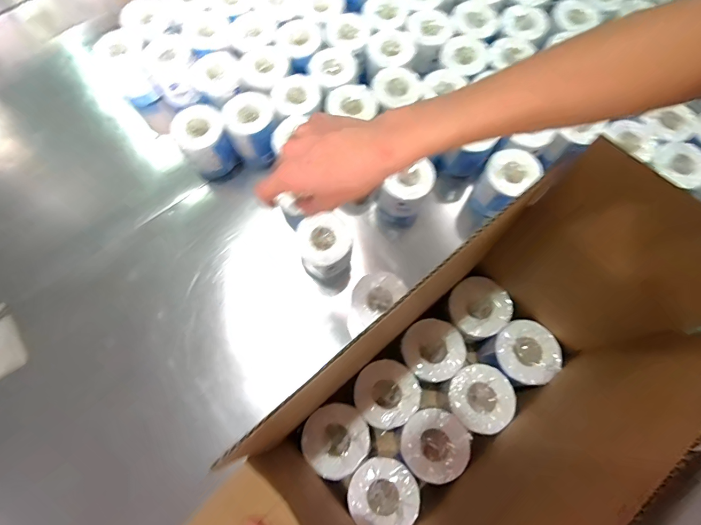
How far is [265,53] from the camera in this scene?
770mm

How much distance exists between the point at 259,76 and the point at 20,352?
2.221ft

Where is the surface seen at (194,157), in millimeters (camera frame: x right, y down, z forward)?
(-304, -204, 736)

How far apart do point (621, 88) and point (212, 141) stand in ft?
2.097

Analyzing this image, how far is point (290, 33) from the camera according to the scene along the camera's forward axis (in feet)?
2.598

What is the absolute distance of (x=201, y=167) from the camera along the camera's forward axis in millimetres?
760

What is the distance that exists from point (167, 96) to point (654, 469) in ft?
3.210

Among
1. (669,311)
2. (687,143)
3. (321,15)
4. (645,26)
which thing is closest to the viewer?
(645,26)

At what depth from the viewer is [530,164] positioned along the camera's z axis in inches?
26.73

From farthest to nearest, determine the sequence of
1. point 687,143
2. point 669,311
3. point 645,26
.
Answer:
point 687,143, point 669,311, point 645,26

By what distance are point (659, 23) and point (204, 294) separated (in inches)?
29.63

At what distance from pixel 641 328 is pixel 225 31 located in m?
0.896

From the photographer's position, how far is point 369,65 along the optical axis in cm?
77.2

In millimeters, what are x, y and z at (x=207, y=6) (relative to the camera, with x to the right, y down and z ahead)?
(-307, -552, 812)

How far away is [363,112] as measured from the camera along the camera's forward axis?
0.726 metres

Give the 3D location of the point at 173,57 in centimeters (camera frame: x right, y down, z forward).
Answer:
(-36.6, -42.3, 78.0)

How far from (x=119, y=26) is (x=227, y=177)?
0.394 metres

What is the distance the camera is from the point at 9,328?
69.5 cm

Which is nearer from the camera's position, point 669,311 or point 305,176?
point 305,176

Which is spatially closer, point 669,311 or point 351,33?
point 669,311

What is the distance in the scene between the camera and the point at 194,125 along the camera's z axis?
715 millimetres

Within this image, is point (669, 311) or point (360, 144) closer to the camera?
point (360, 144)

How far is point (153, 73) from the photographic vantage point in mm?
784
